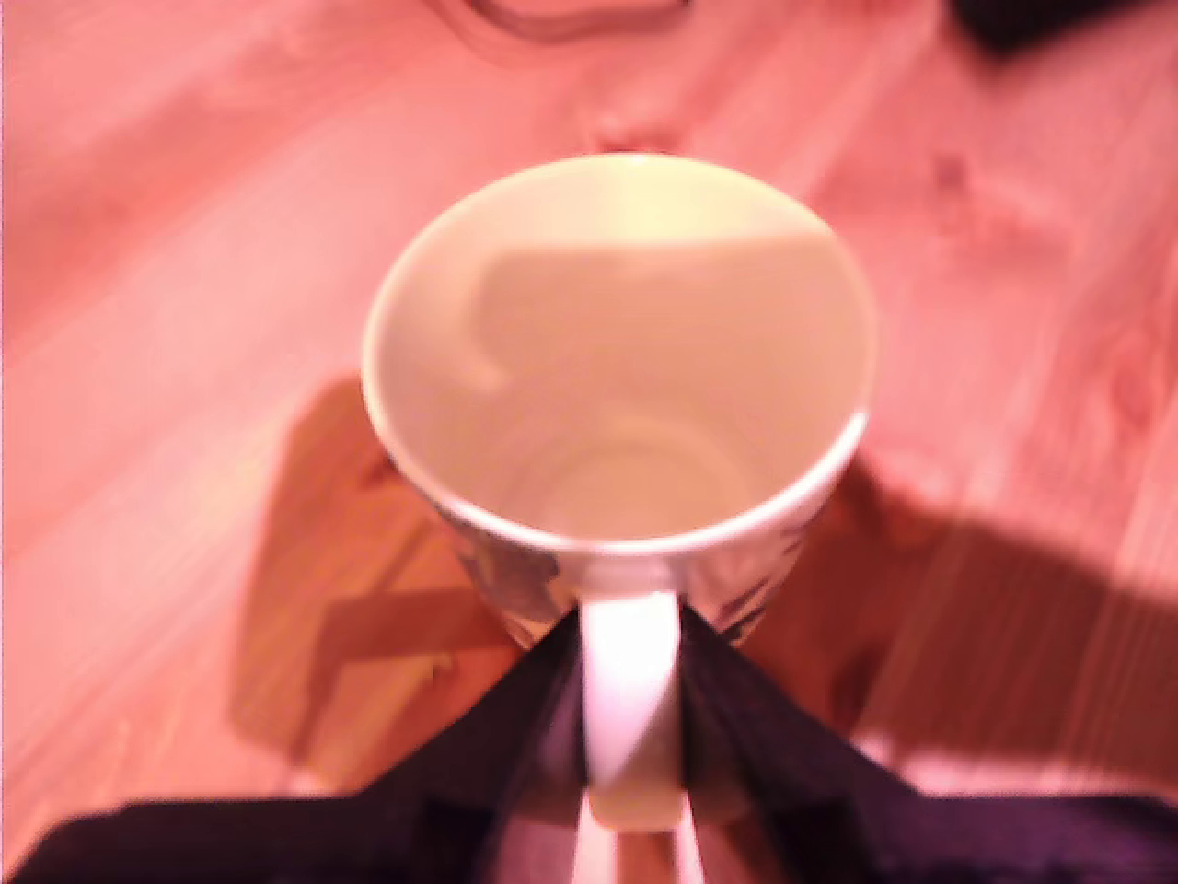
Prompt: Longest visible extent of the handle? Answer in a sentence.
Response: The span of the handle along its longest direction is 39 mm.

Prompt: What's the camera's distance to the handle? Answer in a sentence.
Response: From where the picture was taken, the handle is about 121 mm away.

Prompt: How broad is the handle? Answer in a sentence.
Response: A gripper closing on the handle needs an opening of about 13 mm.

